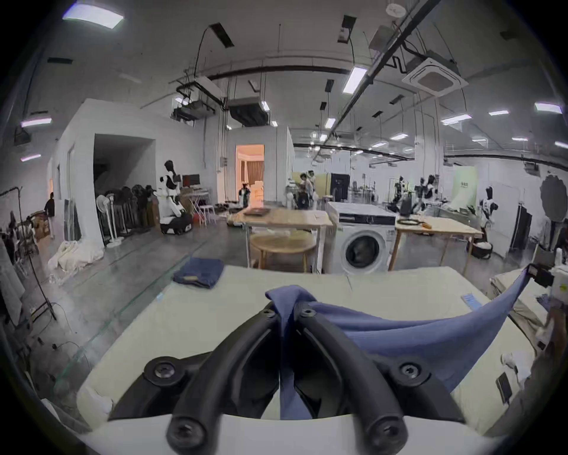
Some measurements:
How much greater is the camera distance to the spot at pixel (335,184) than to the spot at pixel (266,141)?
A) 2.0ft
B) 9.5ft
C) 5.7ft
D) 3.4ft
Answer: C)
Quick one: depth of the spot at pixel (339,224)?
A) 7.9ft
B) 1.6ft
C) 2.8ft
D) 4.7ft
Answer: D)
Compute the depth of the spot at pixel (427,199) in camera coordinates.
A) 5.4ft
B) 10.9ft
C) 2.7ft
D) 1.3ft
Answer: B)
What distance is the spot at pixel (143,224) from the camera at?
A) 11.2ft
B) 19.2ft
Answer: A)
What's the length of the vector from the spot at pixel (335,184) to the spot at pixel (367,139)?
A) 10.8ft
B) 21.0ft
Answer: A)
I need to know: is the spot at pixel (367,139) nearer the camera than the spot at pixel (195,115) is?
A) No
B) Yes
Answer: A)
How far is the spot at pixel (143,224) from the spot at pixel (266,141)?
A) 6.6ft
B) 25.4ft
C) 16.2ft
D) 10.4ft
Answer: C)
